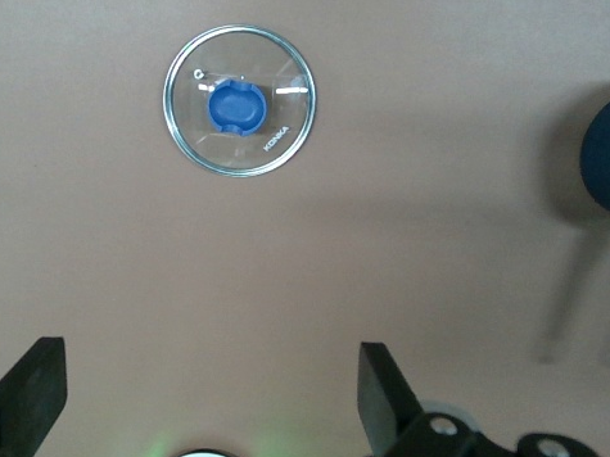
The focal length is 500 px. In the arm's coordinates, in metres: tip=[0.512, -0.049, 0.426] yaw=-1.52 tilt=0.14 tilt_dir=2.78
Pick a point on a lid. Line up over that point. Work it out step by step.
Lid: at (240, 103)
Where the gripper would land: (255, 157)
Offset right in the image ≈ -0.012 m
Offset up in the image ≈ 0.067 m
Image right, in the arm's axes = (cos(yaw), sin(yaw)) = (cos(-1.52), sin(-1.52)) = (0.051, -0.999)
Image up, in the arm's axes = (-sin(yaw), cos(yaw)) = (0.999, 0.051)
Move = offset right × image right + offset up × image up = -0.012 × (0.051, -0.999) + 0.067 × (0.999, 0.051) = (0.066, 0.015) m
Goal = tip + move = (0.512, -0.049) + (0.066, 0.015) = (0.578, -0.034) m
Distance to move = √(0.066² + 0.015²) = 0.068 m
Lined up to begin with (within 0.02 m)? 0.068 ≥ 0.02, so no
